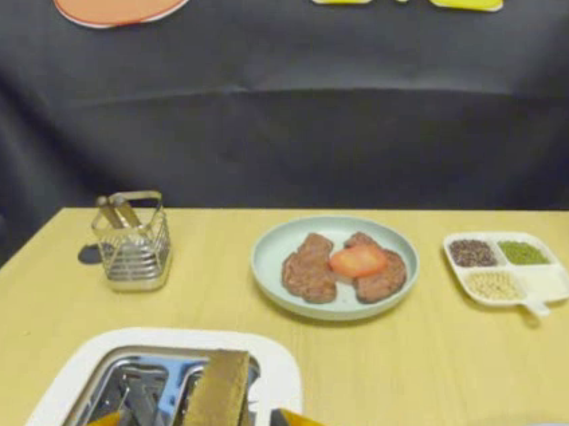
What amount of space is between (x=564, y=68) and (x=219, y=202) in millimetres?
777

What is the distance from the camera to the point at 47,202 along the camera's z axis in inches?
32.12

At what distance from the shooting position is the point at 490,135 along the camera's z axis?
2.475ft

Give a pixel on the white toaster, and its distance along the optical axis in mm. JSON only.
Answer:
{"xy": [273, 365], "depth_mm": 188}

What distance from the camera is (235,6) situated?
66.7 centimetres

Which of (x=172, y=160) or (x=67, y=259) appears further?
(x=172, y=160)

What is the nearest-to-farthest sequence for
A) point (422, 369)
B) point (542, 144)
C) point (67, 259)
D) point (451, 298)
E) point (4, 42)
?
point (422, 369) < point (451, 298) < point (67, 259) < point (4, 42) < point (542, 144)

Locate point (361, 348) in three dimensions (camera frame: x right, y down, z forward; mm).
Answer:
(82, 155, 413)

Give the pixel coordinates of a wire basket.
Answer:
[133, 241]

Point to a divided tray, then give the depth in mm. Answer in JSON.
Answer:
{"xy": [554, 284], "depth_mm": 468}

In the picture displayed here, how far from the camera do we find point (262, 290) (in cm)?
48.7

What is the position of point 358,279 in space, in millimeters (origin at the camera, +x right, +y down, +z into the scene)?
(90, 89, 504)

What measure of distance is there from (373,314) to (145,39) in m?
0.633

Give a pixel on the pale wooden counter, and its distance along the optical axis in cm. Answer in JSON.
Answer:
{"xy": [460, 378], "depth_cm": 36.4}

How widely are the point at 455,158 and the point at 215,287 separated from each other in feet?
1.763

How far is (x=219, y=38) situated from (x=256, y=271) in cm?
47.2

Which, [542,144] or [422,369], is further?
[542,144]

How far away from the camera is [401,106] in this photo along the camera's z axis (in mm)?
741

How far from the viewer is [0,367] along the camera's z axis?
36.3 cm

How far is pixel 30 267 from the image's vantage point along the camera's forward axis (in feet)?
1.823

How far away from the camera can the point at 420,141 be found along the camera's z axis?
768 millimetres
